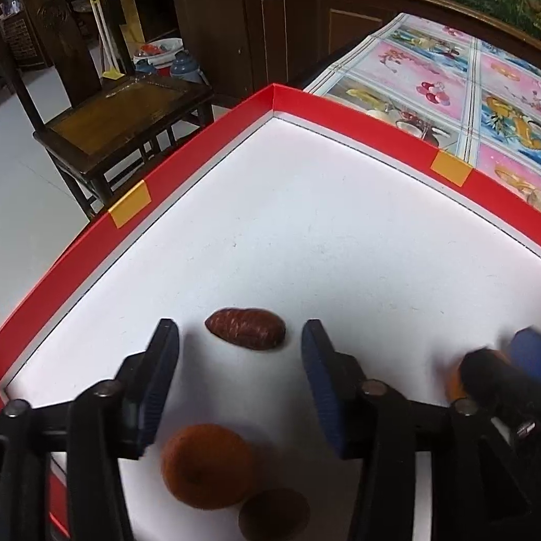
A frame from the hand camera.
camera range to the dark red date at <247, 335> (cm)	12.6
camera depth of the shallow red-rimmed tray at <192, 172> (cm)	18.4
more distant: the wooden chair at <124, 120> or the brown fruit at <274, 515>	wooden chair
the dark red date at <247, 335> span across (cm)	1.7
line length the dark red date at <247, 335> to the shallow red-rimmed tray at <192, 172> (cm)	10.2
